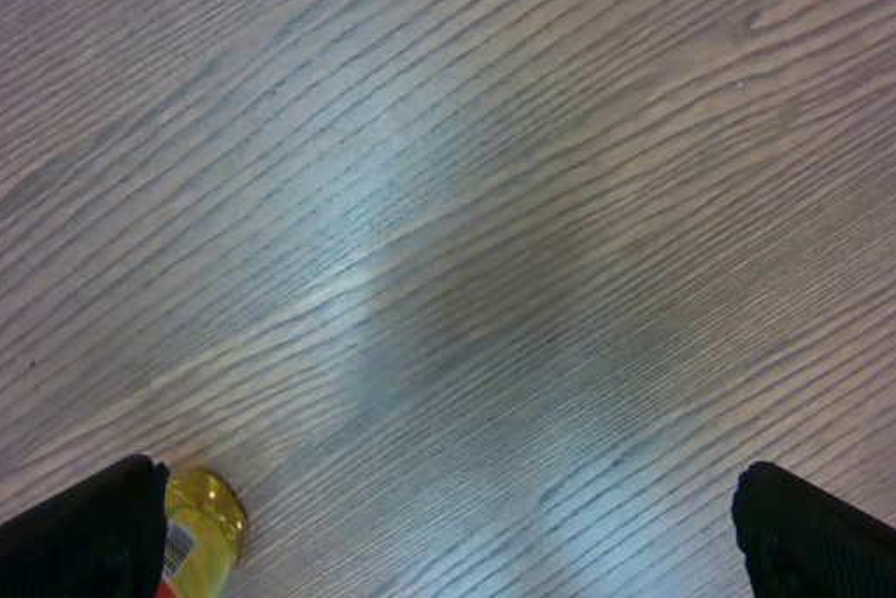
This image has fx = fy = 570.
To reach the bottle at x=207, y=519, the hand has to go left.
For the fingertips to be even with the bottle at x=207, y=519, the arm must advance 13.0 centimeters.
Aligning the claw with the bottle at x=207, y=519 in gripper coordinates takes 12.6 centimeters left and 15.0 centimeters down.
